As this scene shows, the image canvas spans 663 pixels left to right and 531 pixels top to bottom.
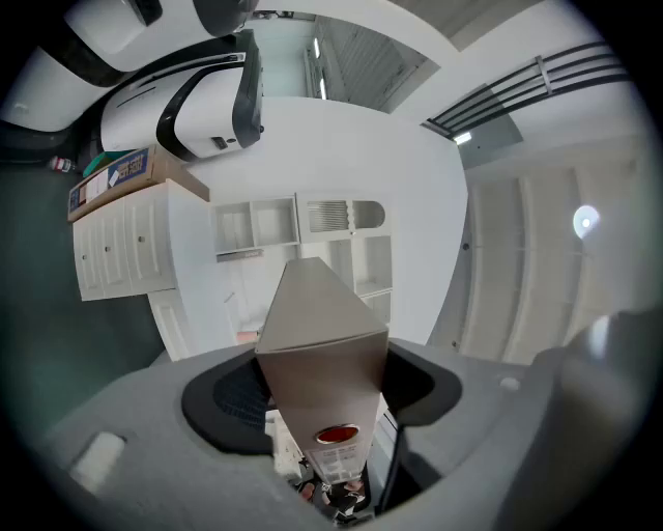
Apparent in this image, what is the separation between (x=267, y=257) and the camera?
42.91 inches

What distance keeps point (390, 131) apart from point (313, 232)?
4.730ft

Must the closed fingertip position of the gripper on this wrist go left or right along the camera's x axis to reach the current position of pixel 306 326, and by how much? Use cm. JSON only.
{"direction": "left", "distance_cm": 2.4}

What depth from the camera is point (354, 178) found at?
121.2 cm

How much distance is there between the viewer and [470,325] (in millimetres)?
3398

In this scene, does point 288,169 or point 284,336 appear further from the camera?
point 288,169

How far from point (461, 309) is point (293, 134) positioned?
516.0cm

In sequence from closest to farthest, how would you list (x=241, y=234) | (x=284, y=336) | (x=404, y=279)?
1. (x=284, y=336)
2. (x=241, y=234)
3. (x=404, y=279)

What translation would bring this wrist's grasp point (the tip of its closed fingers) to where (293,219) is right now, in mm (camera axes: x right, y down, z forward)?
(-233, -327, 806)

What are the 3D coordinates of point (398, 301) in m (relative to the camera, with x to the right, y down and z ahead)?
(0.693, 0.379, 1.512)

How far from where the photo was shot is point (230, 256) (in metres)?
0.839

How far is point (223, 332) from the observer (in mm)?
736

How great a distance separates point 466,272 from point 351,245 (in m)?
4.227

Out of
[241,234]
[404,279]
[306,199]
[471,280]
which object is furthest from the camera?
[471,280]

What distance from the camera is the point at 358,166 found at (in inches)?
47.64

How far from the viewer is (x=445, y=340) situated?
11.301ft

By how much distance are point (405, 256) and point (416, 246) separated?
20.0cm

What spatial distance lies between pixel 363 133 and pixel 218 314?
1807 mm

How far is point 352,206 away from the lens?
0.976 metres

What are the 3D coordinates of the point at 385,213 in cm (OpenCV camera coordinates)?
(39.4, -36.7, 105.5)

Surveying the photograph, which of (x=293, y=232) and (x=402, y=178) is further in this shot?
(x=402, y=178)

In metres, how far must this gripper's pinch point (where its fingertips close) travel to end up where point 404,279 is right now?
1.585

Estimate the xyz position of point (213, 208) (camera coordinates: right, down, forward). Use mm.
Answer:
(-715, -340, 799)

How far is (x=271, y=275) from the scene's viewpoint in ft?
3.656

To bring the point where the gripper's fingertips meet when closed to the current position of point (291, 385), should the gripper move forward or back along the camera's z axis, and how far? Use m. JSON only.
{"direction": "back", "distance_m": 0.028}

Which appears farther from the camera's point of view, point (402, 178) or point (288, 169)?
point (402, 178)

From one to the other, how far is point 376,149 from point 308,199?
0.963 m
